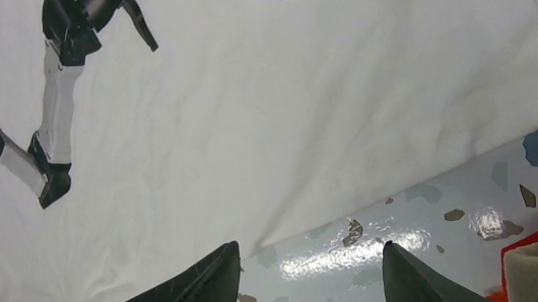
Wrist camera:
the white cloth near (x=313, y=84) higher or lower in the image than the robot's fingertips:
Higher
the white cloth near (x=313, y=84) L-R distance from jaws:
Right 1 millimetre
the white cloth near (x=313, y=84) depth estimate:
225 millimetres
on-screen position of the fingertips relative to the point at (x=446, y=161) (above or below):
Below
